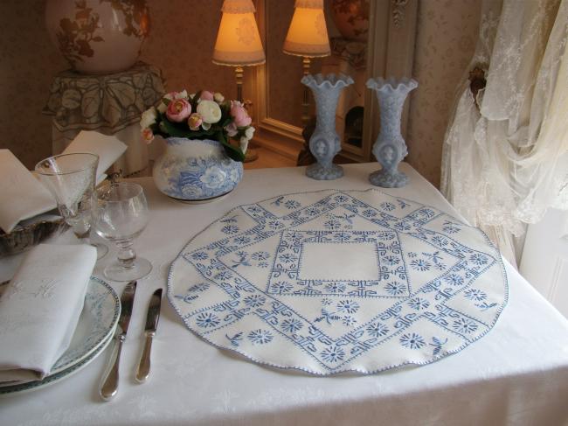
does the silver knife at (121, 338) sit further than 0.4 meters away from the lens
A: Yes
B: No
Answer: A
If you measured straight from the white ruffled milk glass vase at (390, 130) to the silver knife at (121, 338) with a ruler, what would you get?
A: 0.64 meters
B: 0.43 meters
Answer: A
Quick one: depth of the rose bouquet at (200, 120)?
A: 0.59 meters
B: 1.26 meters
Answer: B
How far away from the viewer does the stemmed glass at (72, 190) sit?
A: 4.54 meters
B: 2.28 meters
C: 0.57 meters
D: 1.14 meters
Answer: D
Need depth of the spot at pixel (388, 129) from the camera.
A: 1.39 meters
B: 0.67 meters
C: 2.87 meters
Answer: A
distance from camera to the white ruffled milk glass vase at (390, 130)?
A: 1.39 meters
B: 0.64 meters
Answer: A
